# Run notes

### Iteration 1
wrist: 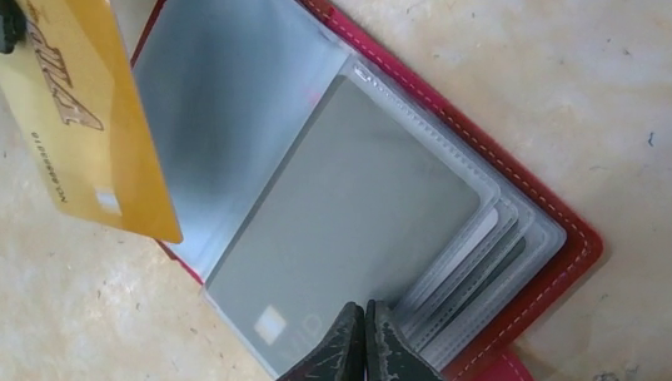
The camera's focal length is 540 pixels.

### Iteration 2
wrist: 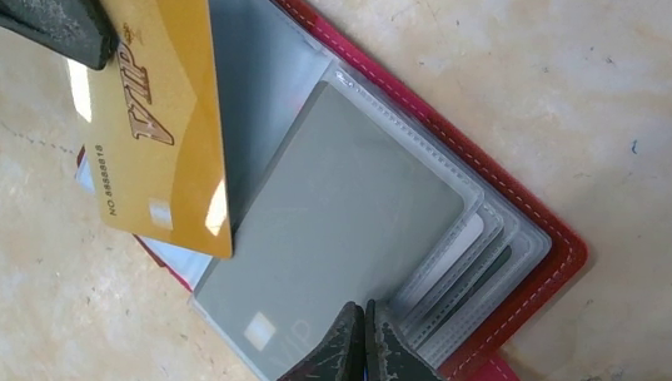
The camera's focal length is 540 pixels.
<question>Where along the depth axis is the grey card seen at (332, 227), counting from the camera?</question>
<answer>15.3 cm.</answer>
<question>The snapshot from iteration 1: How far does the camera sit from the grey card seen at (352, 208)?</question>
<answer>15.1 cm.</answer>
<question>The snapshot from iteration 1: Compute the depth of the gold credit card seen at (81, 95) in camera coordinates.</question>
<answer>15.0 cm.</answer>
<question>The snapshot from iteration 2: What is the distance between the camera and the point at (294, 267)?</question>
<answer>16.0 cm.</answer>
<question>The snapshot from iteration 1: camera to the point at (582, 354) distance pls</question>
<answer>14.0 cm.</answer>
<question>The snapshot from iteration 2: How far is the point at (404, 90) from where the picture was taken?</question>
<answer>15.4 cm.</answer>
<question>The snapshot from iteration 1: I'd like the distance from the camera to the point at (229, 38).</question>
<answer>17.3 cm.</answer>
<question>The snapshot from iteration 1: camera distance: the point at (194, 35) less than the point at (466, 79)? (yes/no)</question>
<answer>No.</answer>
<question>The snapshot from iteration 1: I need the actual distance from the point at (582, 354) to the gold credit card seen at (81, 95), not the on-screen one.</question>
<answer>15.1 cm.</answer>
